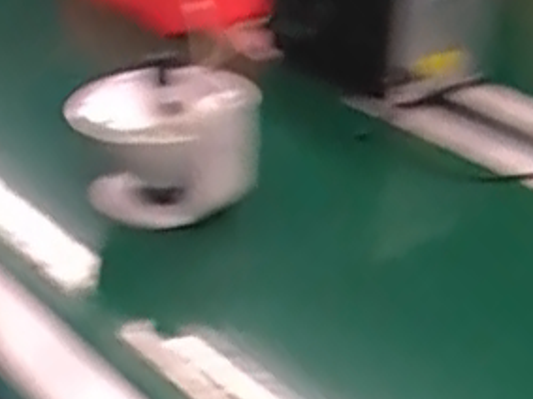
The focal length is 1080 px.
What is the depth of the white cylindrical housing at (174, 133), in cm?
77.9
